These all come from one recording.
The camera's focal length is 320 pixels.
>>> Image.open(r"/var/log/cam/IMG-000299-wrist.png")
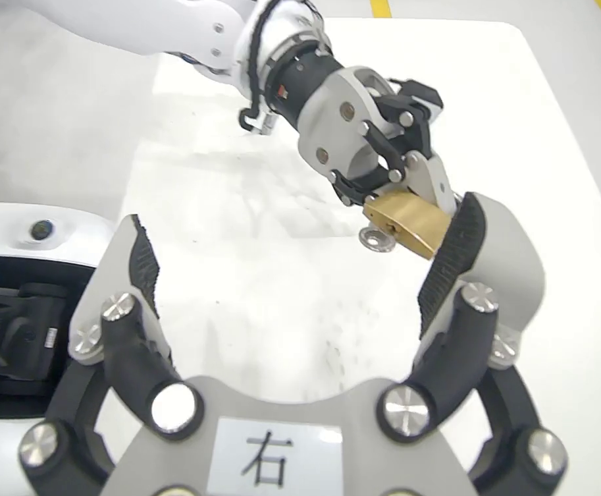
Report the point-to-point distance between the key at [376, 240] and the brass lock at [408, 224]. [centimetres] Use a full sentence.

The straight-line distance between the key at [376, 240] and the brass lock at [408, 224] is 3.2 cm.

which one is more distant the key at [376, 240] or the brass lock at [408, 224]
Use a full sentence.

Depth comparison of the key at [376, 240] and the brass lock at [408, 224]: the farther is the key.

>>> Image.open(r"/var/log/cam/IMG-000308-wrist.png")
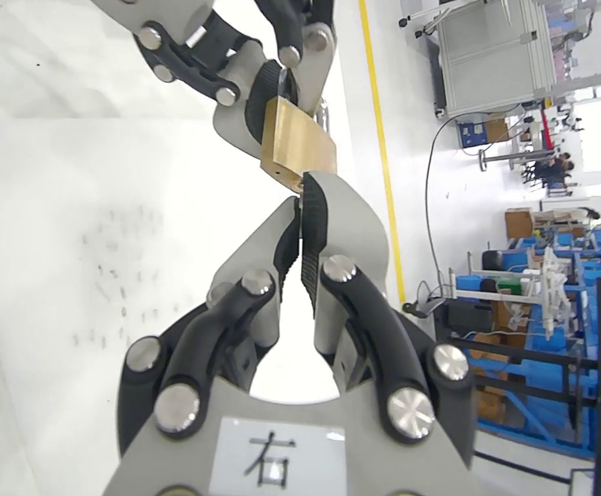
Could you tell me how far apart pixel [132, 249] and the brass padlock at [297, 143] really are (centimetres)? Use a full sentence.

The 3D distance between pixel [132, 249] and the brass padlock at [297, 143] comes to 18.0 cm.

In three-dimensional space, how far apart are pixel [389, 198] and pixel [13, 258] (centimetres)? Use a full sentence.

The straight-line distance between pixel [389, 198] and pixel [13, 258] is 219.0 cm.

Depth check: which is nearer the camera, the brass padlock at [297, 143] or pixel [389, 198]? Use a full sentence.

In the comparison between the brass padlock at [297, 143] and pixel [389, 198], the closer to the camera is the brass padlock at [297, 143].

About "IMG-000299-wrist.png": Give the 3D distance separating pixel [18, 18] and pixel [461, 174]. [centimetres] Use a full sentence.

Measured point to point, pixel [18, 18] and pixel [461, 174] are 250.2 cm apart.

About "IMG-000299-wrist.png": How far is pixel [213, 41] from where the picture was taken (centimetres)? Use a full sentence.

Seen from the camera, pixel [213, 41] lies at a depth of 21.1 cm.

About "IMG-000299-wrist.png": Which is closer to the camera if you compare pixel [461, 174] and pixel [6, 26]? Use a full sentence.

Checking pixel [461, 174] against pixel [6, 26], the one with less depth is pixel [461, 174].

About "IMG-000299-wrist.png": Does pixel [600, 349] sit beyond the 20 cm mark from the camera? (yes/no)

Yes

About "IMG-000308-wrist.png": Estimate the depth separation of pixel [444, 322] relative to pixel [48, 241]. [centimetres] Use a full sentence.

Pixel [444, 322] sits deeper in the scene than pixel [48, 241], by 215.9 cm.

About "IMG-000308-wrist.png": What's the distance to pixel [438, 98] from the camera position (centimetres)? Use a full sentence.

Pixel [438, 98] appears at a camera distance of 295.8 cm.

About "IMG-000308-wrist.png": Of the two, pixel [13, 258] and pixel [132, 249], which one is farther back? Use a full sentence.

Between pixel [13, 258] and pixel [132, 249], the one lying at greater depth is pixel [132, 249].

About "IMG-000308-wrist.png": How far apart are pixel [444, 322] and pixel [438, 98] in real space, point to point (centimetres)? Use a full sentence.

The actual distance between pixel [444, 322] and pixel [438, 98] is close to 210.8 cm.

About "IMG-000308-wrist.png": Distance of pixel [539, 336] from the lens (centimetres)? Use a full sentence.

Measured from the camera, pixel [539, 336] is 263.6 cm away.

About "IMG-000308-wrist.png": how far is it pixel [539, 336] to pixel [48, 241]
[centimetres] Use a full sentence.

The distance separating pixel [539, 336] and pixel [48, 241] is roughly 327.6 cm.

